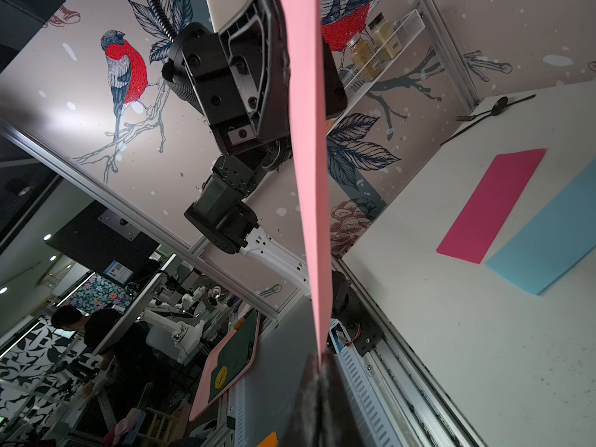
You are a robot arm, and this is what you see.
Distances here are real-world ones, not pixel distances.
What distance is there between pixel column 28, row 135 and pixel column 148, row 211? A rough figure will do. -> approximately 0.30m
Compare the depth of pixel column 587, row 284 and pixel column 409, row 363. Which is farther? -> pixel column 409, row 363
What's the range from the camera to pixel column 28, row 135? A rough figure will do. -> approximately 0.67m
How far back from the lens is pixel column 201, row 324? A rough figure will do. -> approximately 1.44m
